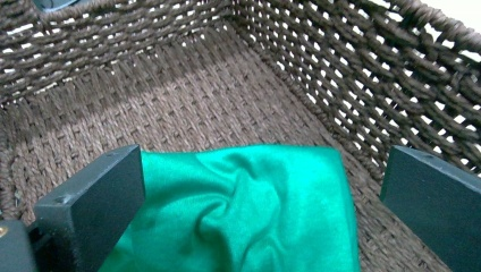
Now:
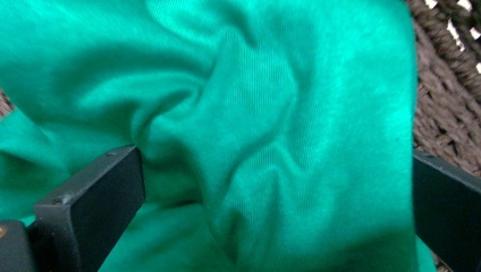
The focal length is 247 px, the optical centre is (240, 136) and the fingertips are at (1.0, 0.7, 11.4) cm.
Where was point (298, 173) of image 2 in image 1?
[284, 251]
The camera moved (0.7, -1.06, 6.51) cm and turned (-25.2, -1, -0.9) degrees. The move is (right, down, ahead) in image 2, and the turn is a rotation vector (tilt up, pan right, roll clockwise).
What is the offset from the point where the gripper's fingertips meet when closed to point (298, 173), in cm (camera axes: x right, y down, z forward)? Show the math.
In image 1: (284, 251)
Lens distortion: small
With the camera's turn undone = (284, 251) rotated by (25.2, 1, 0.9) degrees = (283, 136)
Shift in y = 136 - 173 = -37 px
Pixels from centre = 136 - 136 = 0 px
Depth = (focal length * move down - pixels from centre * move ahead) / shift = (247 * (-1.06) - 0 * 6.51) / (-37) = (-261.82 - 0) / (-37) = -261.82 / (-37) = 7.1 cm
Right of the camera = (x - centre x) * depth / focal length = (298 - 240) * 7.1 / 247 = 1.7 cm
Down from the camera = (y - centre y) * depth / focal length = (173 - 136) * 7.1 / 247 = 1.1 cm
Offset = (right, down, depth) - fingertips = (1.7, 1.1, 7.1) - (1.0, 0.7, 11.4) = (0.7, 0.4, -4.3) cm
Would closing now pinch that exact spot? maybe
